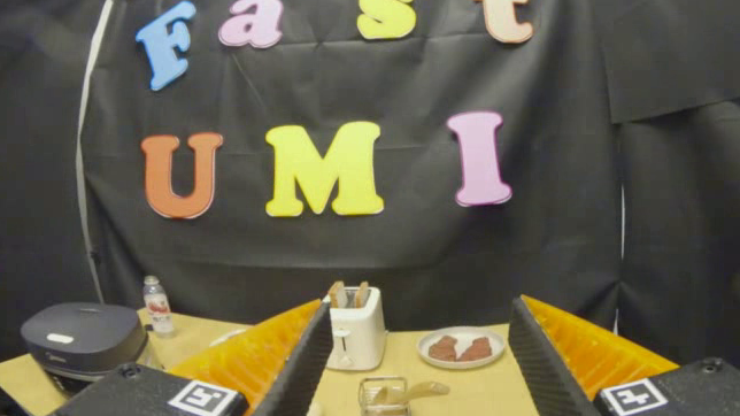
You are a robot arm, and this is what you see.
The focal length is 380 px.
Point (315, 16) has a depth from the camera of 44.2 inches.
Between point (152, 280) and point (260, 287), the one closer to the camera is point (152, 280).
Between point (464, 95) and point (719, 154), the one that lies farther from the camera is point (464, 95).
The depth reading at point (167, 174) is 45.1 inches.
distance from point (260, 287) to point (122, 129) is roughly 33.0 inches
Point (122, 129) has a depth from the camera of 45.0 inches.
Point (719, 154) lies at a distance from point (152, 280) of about 59.4 inches.
